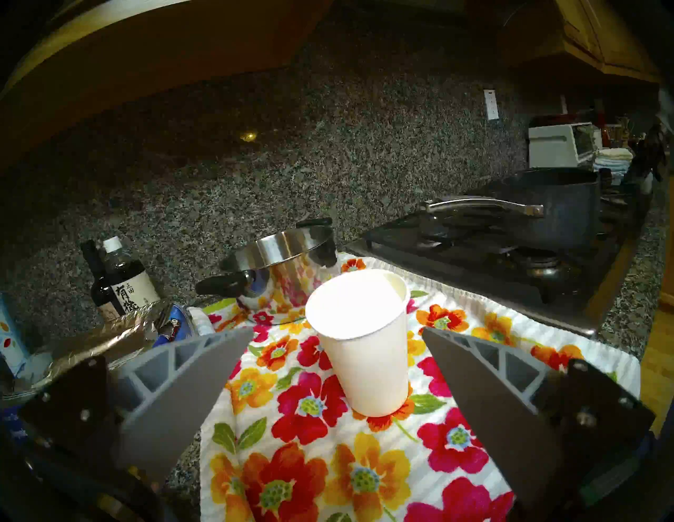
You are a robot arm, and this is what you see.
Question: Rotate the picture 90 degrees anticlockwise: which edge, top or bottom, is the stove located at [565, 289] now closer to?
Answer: Top

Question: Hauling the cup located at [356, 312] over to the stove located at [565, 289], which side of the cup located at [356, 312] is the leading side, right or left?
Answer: Right

